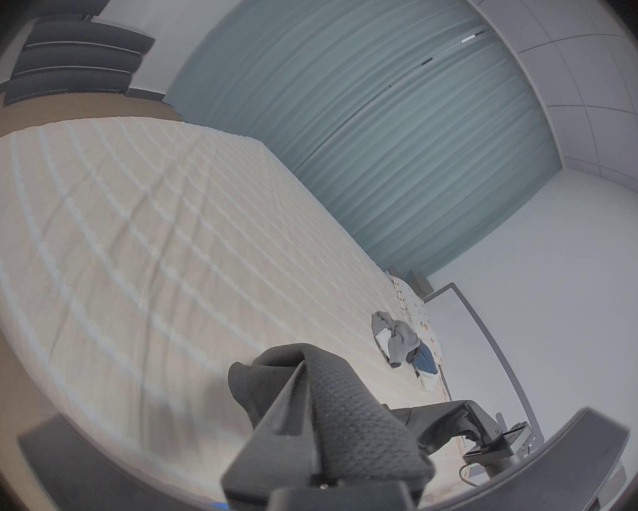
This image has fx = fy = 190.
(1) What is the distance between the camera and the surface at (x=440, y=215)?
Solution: 158.0 centimeters
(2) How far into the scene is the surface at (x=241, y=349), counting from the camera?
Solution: 27.1 centimeters
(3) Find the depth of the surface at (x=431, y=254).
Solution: 177.6 centimeters
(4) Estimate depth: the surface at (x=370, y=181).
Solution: 152.8 centimeters
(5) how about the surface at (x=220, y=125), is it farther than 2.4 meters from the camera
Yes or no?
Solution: No
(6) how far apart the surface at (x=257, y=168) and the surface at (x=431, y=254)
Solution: 177.3 centimeters
